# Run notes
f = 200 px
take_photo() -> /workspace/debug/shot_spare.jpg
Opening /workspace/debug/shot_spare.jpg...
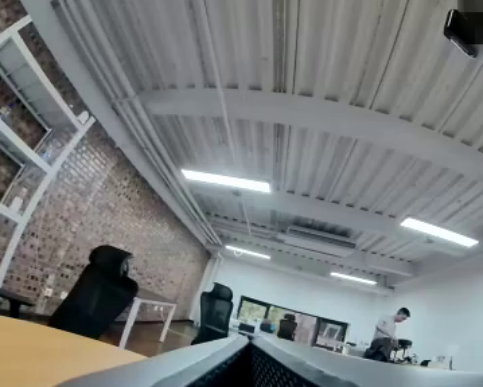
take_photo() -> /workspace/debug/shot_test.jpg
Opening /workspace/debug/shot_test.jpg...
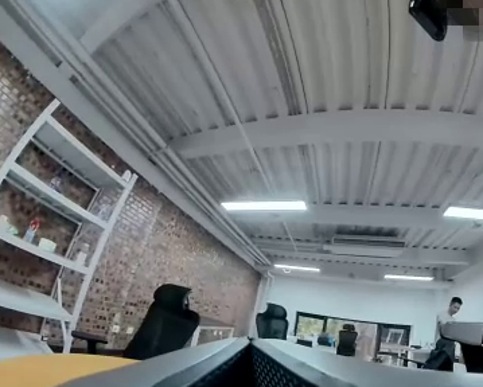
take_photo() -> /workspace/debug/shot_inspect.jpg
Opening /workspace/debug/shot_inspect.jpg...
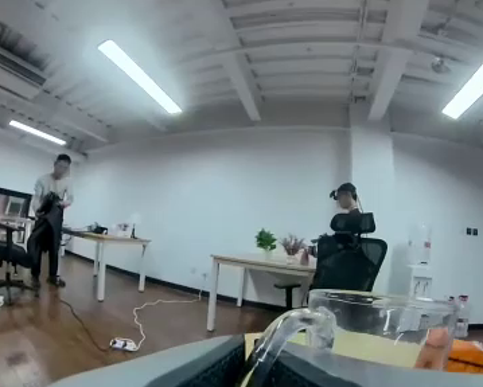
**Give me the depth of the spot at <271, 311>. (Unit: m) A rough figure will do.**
2.4 m.

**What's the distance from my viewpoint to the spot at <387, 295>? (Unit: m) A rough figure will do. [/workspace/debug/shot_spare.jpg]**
4.3 m.

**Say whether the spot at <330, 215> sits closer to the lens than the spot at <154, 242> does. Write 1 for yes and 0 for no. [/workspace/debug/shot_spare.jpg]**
1

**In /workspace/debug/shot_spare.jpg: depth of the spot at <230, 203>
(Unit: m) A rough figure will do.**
4.2 m.

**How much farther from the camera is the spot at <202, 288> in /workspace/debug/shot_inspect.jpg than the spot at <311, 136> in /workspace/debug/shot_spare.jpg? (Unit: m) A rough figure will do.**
0.5 m.

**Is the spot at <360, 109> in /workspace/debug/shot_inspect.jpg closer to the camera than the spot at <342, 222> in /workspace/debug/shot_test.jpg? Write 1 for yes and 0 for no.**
1

